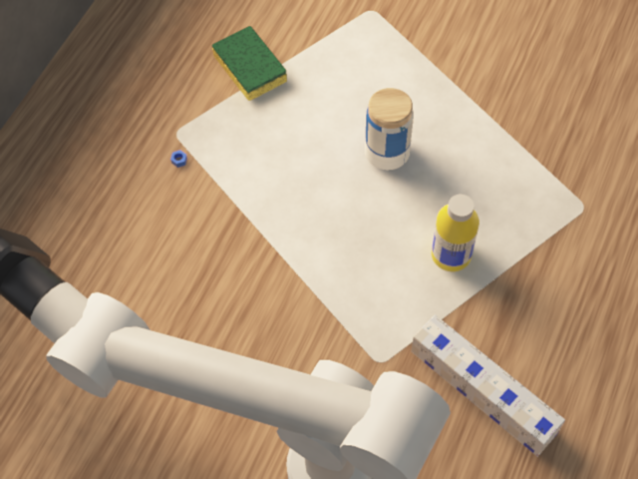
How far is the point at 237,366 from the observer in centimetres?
101.7

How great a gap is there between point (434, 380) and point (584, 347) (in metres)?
0.190

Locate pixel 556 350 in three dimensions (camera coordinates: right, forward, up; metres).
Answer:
(0.289, 1.276, -0.135)

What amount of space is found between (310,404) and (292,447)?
0.091 metres

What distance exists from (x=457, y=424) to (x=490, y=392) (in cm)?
6.2

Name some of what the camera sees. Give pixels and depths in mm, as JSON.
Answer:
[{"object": "sponge", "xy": [249, 63], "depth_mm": 1466}, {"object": "bottle", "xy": [455, 234], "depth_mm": 1253}]

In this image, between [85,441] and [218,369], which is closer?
[218,369]

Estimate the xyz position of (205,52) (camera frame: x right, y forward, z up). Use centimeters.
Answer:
(-16.3, 151.0, 26.9)

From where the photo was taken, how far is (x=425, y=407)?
95.5cm

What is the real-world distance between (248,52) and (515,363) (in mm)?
571

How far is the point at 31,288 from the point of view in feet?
3.568

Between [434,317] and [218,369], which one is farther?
[434,317]

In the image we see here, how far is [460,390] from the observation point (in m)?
1.247

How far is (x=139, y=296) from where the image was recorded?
132.0cm

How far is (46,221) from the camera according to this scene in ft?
4.514

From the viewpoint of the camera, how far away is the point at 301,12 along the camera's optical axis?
1.545 meters

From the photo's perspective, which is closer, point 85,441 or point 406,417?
point 406,417

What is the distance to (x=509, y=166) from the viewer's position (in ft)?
4.613
